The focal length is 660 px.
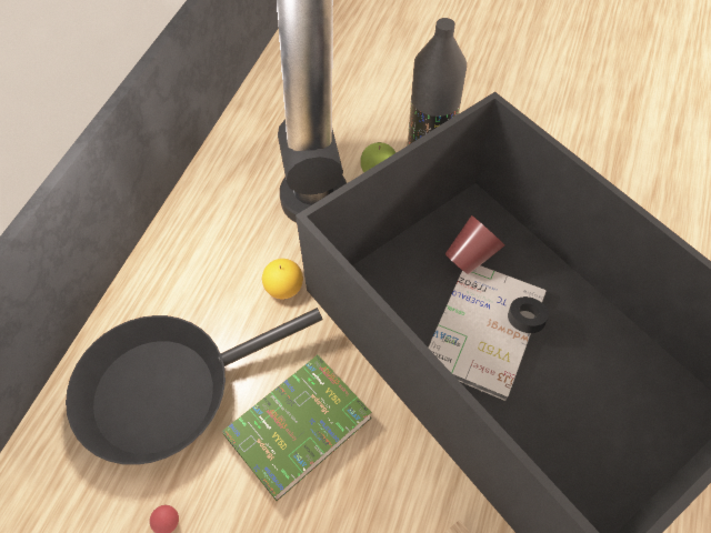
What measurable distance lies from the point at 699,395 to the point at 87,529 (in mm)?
938

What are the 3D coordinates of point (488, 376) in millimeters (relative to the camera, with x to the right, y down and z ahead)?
(207, 172, 1028)

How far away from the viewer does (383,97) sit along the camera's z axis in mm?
1379

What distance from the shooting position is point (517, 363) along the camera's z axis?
3.410ft

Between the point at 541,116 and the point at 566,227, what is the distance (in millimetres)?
344

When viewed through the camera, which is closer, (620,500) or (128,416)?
(620,500)

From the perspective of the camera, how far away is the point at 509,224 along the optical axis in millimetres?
1202

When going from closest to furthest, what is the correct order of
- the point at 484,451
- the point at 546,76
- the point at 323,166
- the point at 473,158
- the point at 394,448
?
the point at 484,451, the point at 394,448, the point at 323,166, the point at 473,158, the point at 546,76

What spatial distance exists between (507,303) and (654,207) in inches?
14.62

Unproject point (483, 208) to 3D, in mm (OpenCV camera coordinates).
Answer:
(238, -108, 1222)

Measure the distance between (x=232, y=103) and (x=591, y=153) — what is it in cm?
73.3

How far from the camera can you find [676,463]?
974 millimetres

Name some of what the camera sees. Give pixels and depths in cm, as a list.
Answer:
- book (297, 426): 98.3 cm
- pan (154, 385): 104.5 cm
- bottle (437, 81): 107.2 cm

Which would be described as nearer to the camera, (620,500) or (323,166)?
(620,500)

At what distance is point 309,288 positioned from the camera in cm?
111.4

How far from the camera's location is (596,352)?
1.068m

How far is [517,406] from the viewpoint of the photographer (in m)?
1.022

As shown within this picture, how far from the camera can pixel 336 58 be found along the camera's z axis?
144.3 cm
